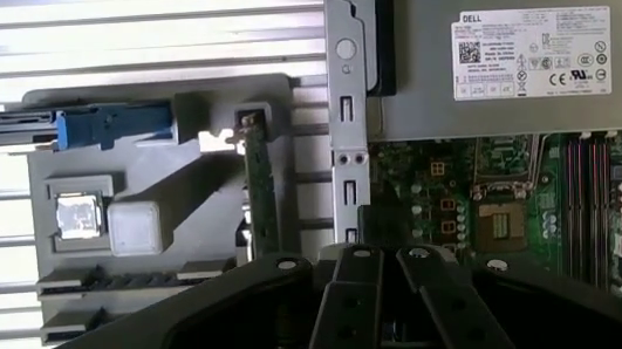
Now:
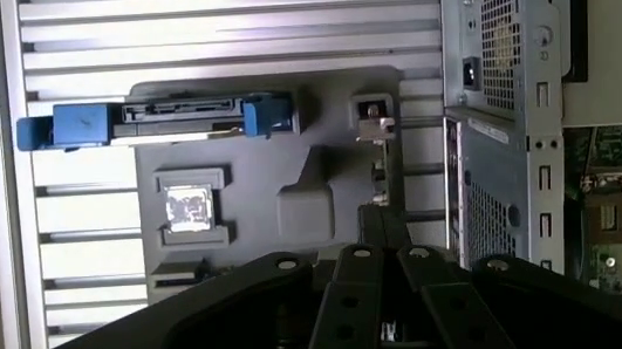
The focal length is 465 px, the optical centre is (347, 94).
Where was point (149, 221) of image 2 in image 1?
[40, 229]
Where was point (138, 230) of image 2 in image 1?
[32, 237]
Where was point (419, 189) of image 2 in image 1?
[311, 197]
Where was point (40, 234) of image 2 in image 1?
out of view
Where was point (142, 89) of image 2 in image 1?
[33, 96]
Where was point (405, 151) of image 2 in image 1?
[298, 159]
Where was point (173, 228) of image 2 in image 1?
[64, 236]
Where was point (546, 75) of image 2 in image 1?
[349, 89]
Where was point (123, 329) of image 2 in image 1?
on the gripper
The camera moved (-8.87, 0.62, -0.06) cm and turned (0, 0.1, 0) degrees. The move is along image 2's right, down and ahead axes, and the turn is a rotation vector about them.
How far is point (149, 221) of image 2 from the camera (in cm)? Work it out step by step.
Same point in image 1: (40, 229)
Lens distortion: small
Without the rotation = (40, 229) rotated by (0, -0.1, 0) degrees = (39, 229)
Shift in x = 39 - 149 = -110 px
Pixels from centre = 39 - 347 = -308 px
Depth = (focal length × move right - pixels from centre × move ahead) / shift = (465 × (-8.87) - (-308) × (-0.06)) / (-110) = (-4124.55 - 18.48) / (-110) = -4143.03 / (-110) = 37.7 cm
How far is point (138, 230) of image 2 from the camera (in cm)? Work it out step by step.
Same point in image 1: (32, 237)
Lens distortion: small
Without the rotation = (32, 237) rotated by (0, -0.1, 0) degrees = (31, 237)
Shift in x = 31 - 138 = -107 px
Pixels from centre = 31 - 347 = -316 px
Depth = (focal length × move right - pixels from centre × move ahead) / shift = (465 × (-8.87) - (-316) × (-0.06)) / (-107) = (-4124.55 - 18.96) / (-107) = -4143.51 / (-107) = 38.7 cm
